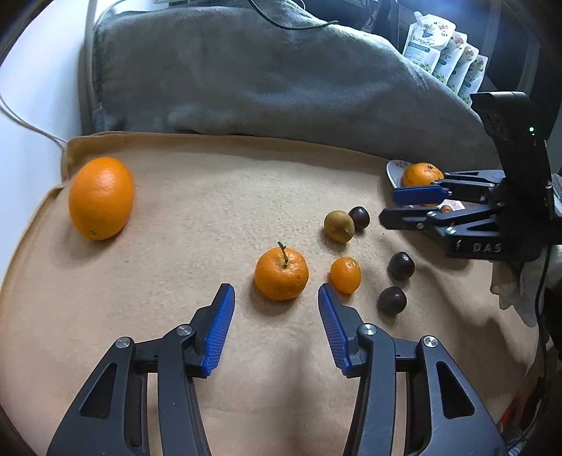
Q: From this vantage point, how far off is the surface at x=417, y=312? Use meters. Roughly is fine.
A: 0.16 meters
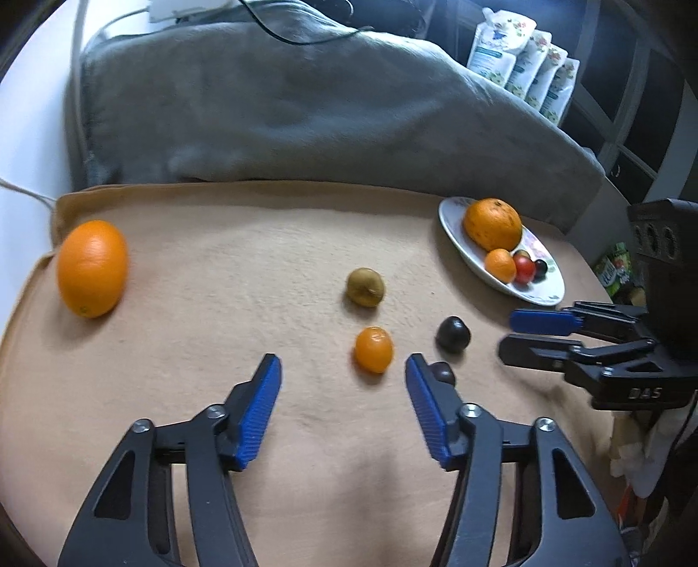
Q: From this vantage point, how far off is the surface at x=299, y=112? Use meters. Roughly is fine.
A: 0.20 meters
